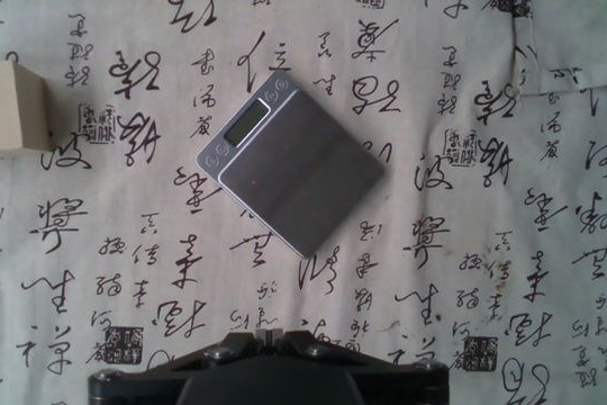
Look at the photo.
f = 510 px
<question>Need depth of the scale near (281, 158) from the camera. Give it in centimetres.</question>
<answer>41.0 cm</answer>
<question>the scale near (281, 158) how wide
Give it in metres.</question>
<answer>0.122 m</answer>
